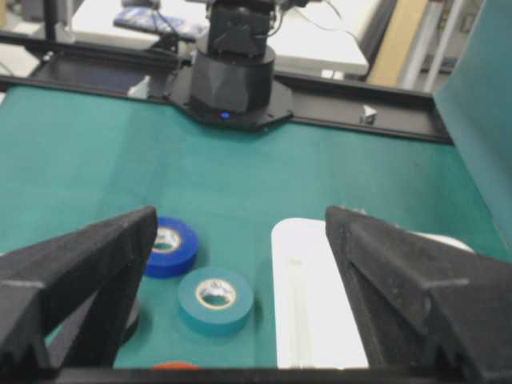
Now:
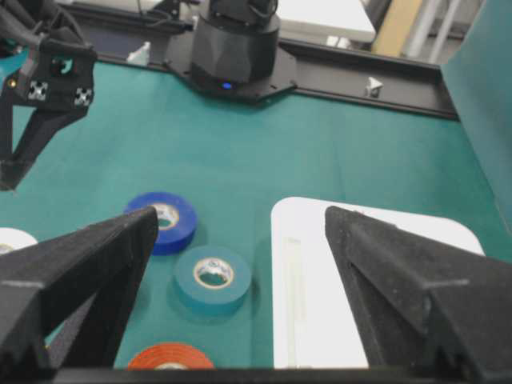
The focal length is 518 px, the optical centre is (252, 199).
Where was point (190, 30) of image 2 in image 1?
[189, 64]
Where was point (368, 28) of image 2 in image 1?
[361, 61]
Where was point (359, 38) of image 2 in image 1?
[353, 71]
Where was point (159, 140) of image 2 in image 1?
[160, 168]
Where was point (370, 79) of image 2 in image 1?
[364, 108]
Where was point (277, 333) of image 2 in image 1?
[280, 349]
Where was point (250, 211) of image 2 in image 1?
[251, 234]
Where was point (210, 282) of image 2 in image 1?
[212, 303]
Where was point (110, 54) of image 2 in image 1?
[111, 89]
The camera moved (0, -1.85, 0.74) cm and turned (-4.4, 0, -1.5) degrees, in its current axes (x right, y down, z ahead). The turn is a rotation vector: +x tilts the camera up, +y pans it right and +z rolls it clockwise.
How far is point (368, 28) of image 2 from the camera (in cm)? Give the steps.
In image 1: (361, 61)
Lens distortion: small
With the camera's turn undone = (361, 61) rotated by (4.4, 0, 1.5) degrees = (368, 20)
Parallax in y = 20 − 28 = -8 px, too small to triangulate
Depth ≈ 115.7 cm
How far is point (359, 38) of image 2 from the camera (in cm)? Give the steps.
In image 1: (353, 71)
Lens distortion: small
With the camera's turn undone = (353, 71) rotated by (4.4, 0, 1.5) degrees = (359, 31)
Parallax in y = 31 − 38 = -7 px, too small to triangulate
Depth ≈ 115.1 cm
